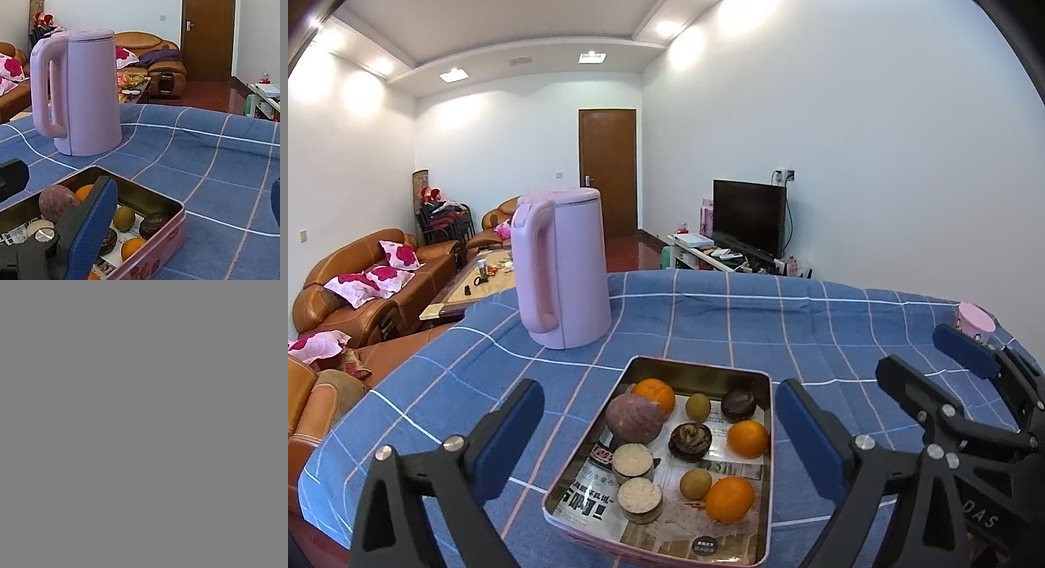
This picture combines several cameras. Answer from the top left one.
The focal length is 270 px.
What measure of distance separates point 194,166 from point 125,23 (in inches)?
161.47

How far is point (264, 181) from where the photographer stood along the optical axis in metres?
0.375

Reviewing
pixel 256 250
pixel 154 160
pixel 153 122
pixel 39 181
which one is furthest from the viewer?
pixel 153 122

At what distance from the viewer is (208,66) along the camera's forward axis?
4240 mm

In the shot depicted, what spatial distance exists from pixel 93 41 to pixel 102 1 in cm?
412.0

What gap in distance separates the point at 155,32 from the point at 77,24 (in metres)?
1.315

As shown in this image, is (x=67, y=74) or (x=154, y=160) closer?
(x=67, y=74)

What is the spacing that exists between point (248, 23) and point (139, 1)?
1.749 m

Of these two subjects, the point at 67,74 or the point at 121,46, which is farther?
the point at 121,46

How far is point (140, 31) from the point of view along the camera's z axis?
4092 mm

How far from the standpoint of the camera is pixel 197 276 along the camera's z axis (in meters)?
0.241

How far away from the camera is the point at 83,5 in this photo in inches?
157.47

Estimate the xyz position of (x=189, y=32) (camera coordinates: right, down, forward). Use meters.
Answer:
(0.763, -1.712, 4.056)

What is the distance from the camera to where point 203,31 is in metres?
4.035

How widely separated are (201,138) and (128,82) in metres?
1.859

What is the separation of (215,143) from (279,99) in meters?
1.733

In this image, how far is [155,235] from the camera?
0.781 ft

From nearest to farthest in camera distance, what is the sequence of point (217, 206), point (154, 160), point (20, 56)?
point (217, 206) < point (154, 160) < point (20, 56)

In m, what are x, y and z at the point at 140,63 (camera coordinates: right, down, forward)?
(-0.006, -1.000, 3.479)

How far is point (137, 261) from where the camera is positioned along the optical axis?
0.222 m

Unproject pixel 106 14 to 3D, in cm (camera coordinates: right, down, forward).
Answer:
(-60.7, -197.6, 402.8)

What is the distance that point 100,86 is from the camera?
459mm

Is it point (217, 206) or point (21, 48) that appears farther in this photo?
point (21, 48)
